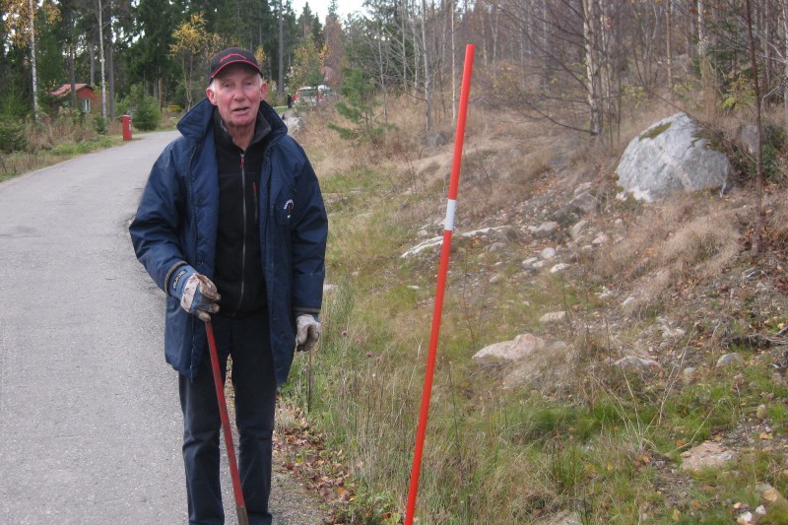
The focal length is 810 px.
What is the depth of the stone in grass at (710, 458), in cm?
465.2
